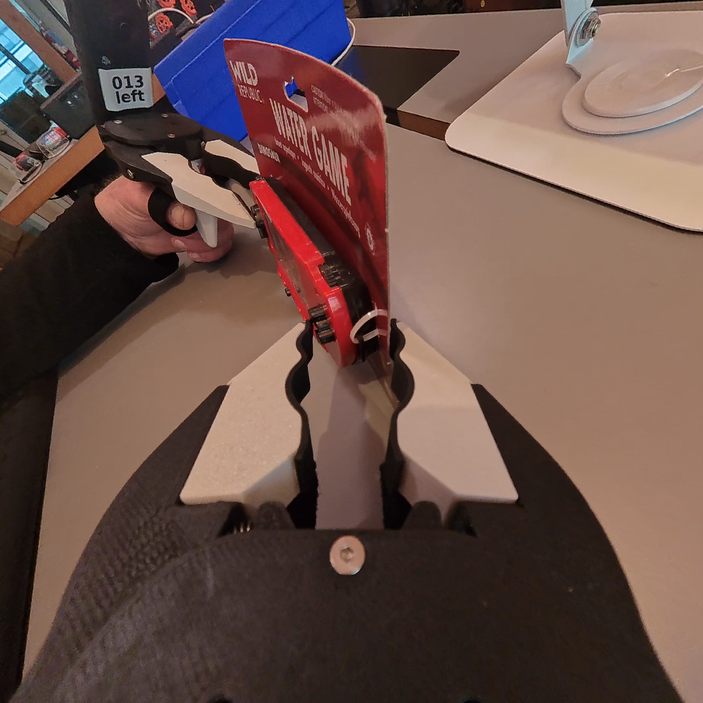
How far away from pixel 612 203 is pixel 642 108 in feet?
0.232

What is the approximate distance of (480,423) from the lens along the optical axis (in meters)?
0.079

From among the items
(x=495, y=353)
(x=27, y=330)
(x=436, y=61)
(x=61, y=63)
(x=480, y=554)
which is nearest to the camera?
(x=480, y=554)

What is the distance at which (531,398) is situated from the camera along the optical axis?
0.151 metres

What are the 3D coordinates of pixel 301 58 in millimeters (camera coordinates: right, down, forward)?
(-18, -104, 104)

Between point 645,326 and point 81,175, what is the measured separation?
0.949 meters

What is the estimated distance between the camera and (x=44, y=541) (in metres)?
0.252

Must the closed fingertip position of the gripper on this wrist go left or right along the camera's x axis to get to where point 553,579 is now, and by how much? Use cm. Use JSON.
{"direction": "right", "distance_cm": 3.4}

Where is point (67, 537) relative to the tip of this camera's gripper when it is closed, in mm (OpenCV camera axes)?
(-234, 168, 90)

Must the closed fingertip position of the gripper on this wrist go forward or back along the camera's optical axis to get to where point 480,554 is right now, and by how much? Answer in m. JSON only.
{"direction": "back", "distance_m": 0.103}

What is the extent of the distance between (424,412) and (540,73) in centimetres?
33.7

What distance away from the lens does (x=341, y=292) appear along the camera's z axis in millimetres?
127

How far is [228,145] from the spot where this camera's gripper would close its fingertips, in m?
0.221

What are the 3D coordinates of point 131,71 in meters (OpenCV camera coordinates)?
(-0.170, -0.217, 0.228)

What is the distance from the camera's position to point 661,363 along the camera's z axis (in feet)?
0.444

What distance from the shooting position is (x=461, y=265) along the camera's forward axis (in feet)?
0.668

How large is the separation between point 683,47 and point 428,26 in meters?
0.314

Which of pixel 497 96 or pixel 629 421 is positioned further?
pixel 497 96

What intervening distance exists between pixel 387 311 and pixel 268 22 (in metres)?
0.537

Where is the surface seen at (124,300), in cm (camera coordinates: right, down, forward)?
(-27.3, -6.2, 35.4)

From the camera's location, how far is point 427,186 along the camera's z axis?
0.253 metres

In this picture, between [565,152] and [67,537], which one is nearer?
[565,152]

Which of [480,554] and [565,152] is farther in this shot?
[565,152]

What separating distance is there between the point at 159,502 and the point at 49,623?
0.935 feet

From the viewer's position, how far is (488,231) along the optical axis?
20.7 centimetres

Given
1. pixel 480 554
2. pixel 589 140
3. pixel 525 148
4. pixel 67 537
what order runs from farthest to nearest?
pixel 67 537, pixel 525 148, pixel 589 140, pixel 480 554

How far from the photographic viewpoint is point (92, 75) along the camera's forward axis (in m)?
0.217
